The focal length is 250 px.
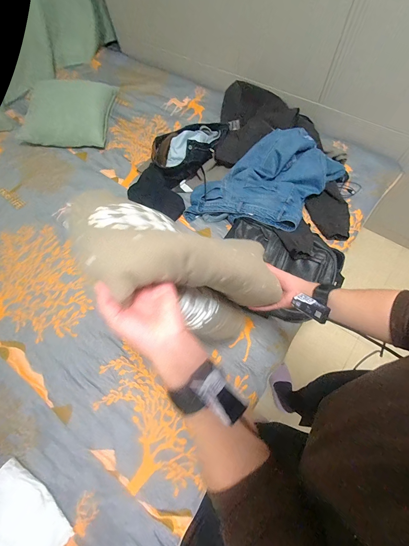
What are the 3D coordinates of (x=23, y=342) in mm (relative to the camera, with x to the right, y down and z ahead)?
(-663, 254, 900)

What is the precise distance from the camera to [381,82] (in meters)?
0.937

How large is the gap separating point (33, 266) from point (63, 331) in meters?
0.324

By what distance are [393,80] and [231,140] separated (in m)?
0.632

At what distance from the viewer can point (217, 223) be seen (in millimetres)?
1057

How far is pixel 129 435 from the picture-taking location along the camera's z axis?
0.789 m

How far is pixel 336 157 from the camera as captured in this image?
1071 mm

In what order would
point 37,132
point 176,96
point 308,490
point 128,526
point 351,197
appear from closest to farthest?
point 308,490, point 128,526, point 351,197, point 37,132, point 176,96

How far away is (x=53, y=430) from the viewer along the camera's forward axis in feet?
2.576

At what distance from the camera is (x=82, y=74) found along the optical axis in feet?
4.777

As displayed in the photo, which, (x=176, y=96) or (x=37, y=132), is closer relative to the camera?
(x=37, y=132)

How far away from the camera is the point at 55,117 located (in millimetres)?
1233

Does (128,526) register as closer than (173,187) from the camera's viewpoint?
Yes

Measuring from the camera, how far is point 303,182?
999 mm

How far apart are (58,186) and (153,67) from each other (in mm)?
919

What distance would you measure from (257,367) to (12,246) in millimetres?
1109

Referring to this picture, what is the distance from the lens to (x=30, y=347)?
2.926 ft

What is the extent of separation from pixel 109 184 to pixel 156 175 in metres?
0.244

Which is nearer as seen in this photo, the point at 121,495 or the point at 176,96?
the point at 121,495

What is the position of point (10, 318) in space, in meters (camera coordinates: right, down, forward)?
(-0.733, 0.173, 0.926)

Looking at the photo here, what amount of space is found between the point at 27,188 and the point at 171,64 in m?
1.023

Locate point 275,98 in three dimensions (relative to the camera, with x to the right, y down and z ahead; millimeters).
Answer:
(350, -860, 1212)

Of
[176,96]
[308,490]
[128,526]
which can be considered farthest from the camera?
[176,96]
